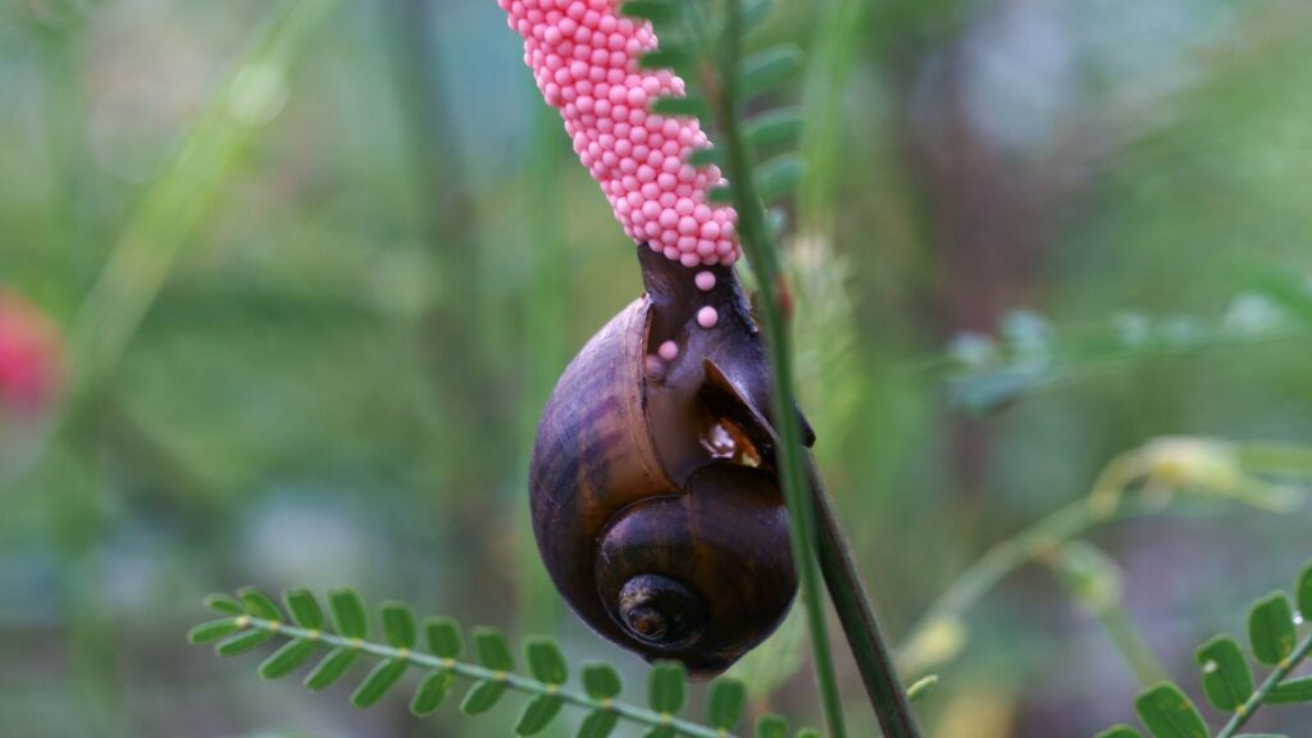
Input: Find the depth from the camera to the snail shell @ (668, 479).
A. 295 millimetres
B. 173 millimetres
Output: A
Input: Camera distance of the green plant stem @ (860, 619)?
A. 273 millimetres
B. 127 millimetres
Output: A
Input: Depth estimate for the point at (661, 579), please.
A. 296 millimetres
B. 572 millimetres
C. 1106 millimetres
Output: A
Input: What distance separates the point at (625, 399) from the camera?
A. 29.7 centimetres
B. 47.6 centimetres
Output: A
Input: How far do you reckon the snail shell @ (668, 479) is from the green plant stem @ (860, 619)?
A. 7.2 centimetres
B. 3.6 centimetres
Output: B
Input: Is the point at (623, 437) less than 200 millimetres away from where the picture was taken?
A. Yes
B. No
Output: B
